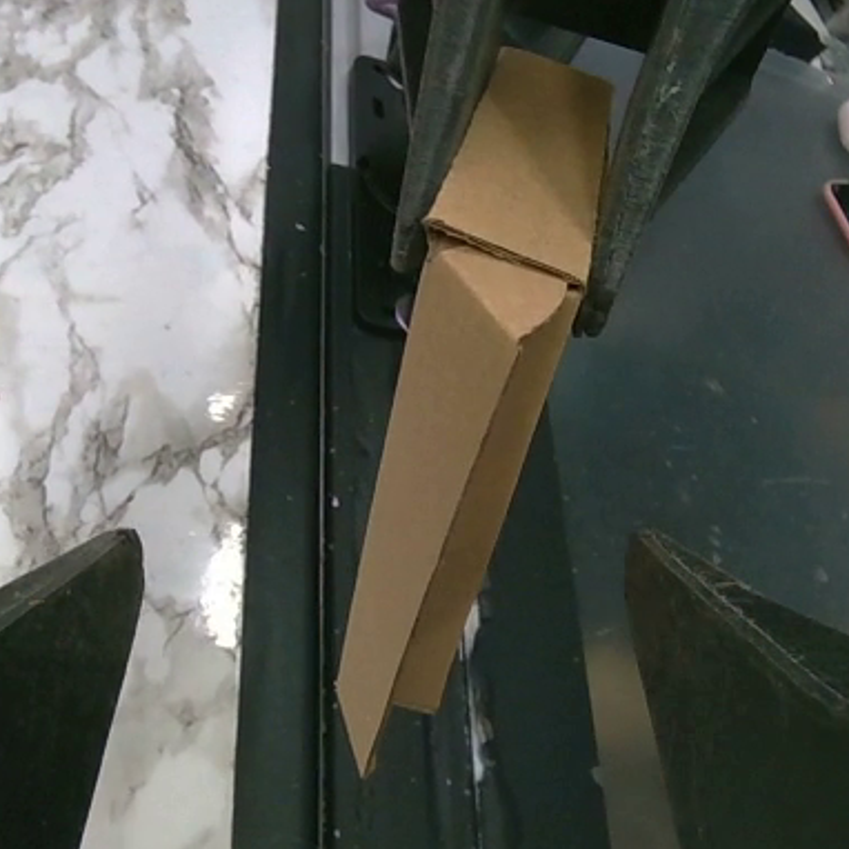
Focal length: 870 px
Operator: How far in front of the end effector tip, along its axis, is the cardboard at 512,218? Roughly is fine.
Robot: 3 cm
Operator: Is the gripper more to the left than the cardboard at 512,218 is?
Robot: Yes
